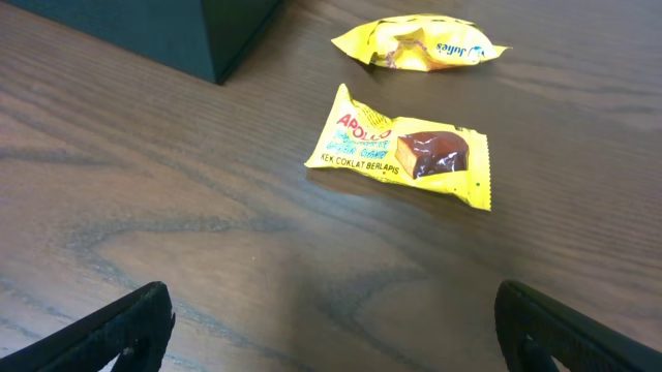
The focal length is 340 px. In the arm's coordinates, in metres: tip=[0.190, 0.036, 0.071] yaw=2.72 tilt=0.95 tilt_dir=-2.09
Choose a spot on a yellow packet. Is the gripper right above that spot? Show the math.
Yellow packet: pixel (428, 155)
Spot straight below the gripper: (305, 335)
Error right in the picture ≈ 0.066 m
Error up in the picture ≈ 0.095 m
Picture right, in the arm's axes = (cos(yaw), sin(yaw)) = (cos(2.72), sin(2.72)) = (-0.912, 0.409)
Picture up, in the arm's axes = (-sin(yaw), cos(yaw)) = (-0.409, -0.912)
Move = error right · picture right + error up · picture up = 0.066 · (-0.912, 0.409) + 0.095 · (-0.409, -0.912) = (-0.099, -0.060) m
Target = tip + move = (0.190, 0.036) + (-0.099, -0.060) = (0.091, -0.024) m
Distance to move = √((-0.099)² + (-0.060)²) = 0.116 m
Lined up (within 0.02 m)? 0.116 ≥ 0.02, so no
